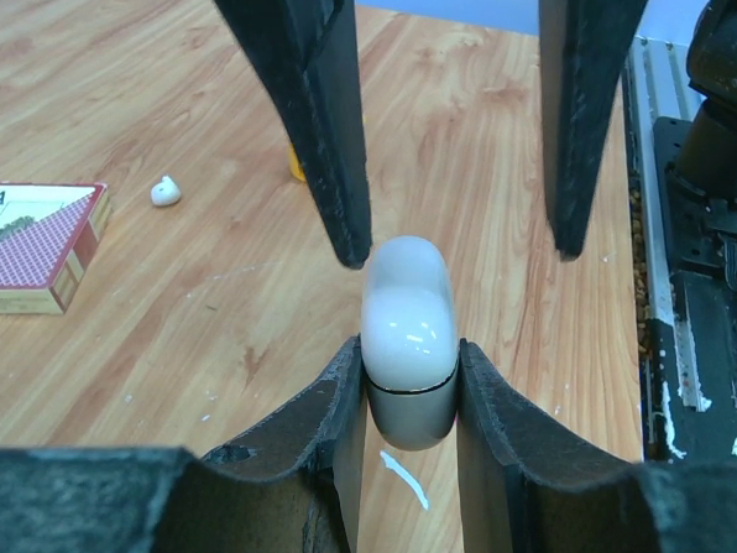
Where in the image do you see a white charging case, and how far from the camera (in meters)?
[409,325], 0.115 meters

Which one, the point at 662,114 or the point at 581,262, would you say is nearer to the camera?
the point at 581,262

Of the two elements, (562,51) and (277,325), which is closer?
(562,51)

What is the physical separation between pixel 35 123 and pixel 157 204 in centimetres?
15.7

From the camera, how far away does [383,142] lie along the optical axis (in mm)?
435

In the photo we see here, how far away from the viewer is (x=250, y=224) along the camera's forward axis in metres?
0.362

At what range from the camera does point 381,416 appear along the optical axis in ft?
0.403

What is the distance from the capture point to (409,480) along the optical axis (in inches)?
9.44

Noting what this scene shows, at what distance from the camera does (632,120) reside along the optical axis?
0.486 m

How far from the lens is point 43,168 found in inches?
15.79

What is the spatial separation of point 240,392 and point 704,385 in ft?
0.812

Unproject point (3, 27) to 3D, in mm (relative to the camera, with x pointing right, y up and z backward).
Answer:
(-355, 243, -561)

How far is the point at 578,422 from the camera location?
259 millimetres

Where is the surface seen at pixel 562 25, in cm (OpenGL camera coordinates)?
(3.3, 4.3, -8.9)

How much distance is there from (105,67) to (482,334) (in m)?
0.432

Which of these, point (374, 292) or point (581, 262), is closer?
point (374, 292)

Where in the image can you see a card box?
(11,248)

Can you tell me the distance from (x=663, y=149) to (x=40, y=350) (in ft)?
1.516

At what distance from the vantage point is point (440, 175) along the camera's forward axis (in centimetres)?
40.7
